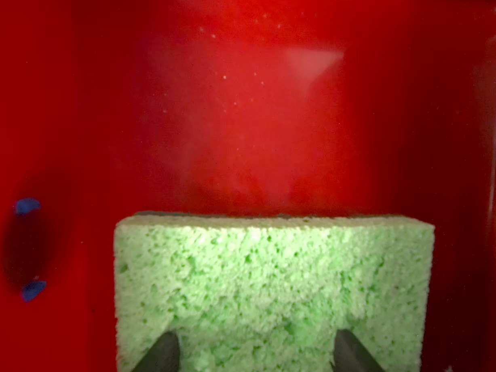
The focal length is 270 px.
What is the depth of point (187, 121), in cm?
10.7
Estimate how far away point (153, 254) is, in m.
0.082
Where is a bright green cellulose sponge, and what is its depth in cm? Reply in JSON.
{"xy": [255, 288], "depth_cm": 8.7}
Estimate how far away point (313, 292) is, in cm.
9.0
